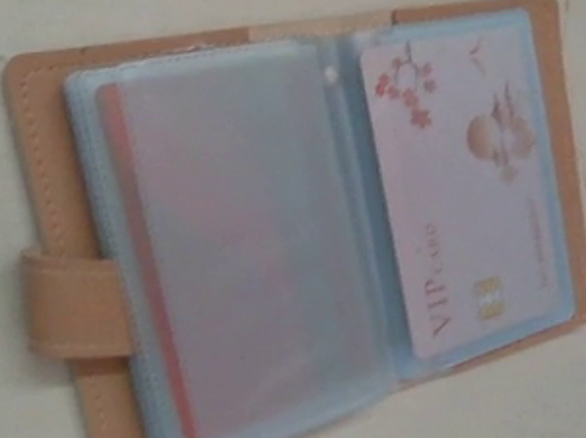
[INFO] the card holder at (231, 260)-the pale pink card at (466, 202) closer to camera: the card holder
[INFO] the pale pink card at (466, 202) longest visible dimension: 4 in
